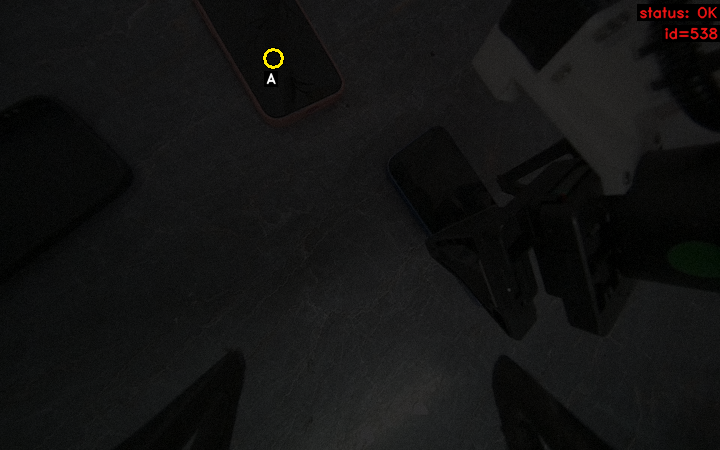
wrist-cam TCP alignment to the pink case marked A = 0.073 meters to the left; 0.107 meters up
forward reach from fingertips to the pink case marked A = 0.173 meters
